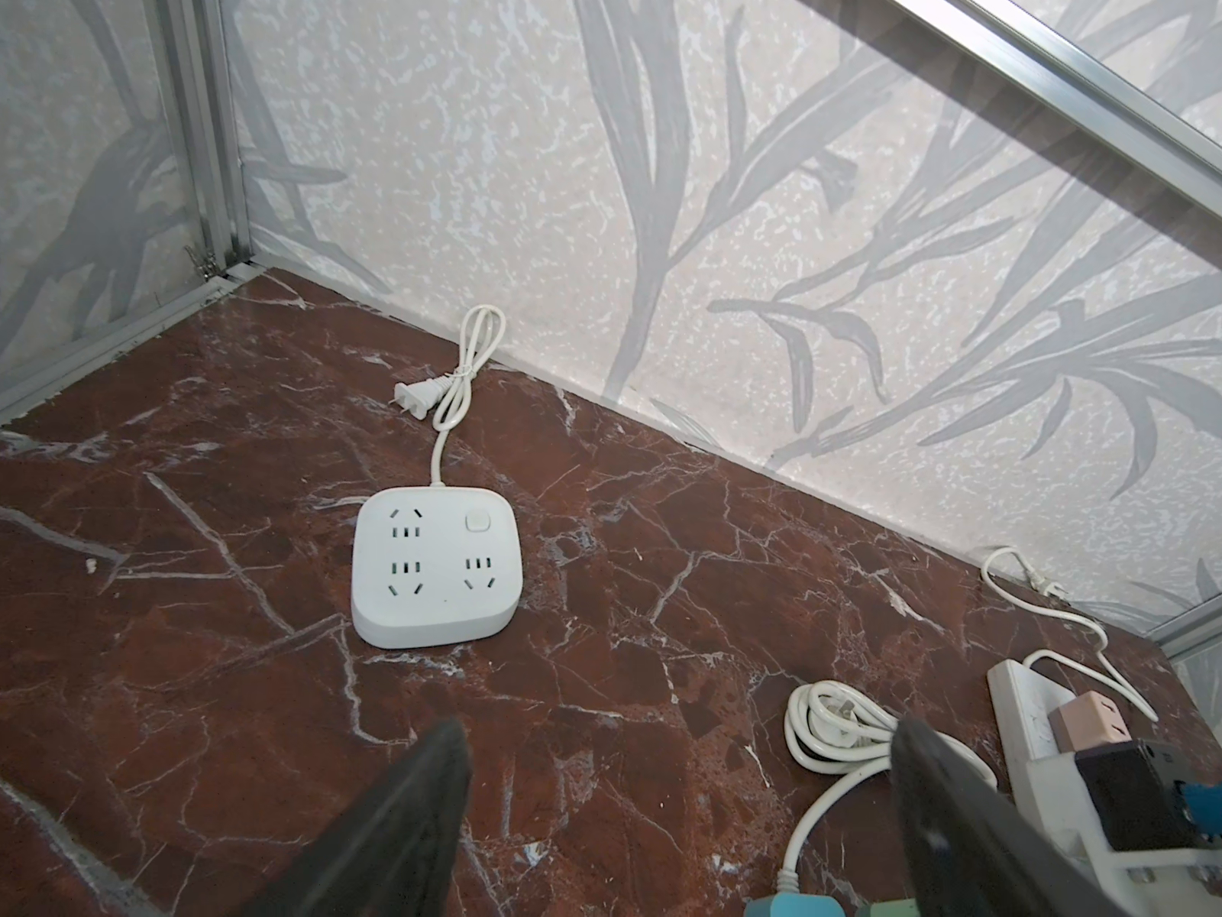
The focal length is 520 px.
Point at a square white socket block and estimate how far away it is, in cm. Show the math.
Pixel: (434, 552)
Edge pixels: (437, 487), (437, 645)
Size in pixels = 645 − 487 = 158 px
Real size ≈ 10.1 cm
Distance = focal length × real size ÷ size in pixels = 520 × 10.1 ÷ 158 = 33.2 cm
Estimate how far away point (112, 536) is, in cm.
29.3
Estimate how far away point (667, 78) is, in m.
0.40
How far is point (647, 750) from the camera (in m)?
0.33
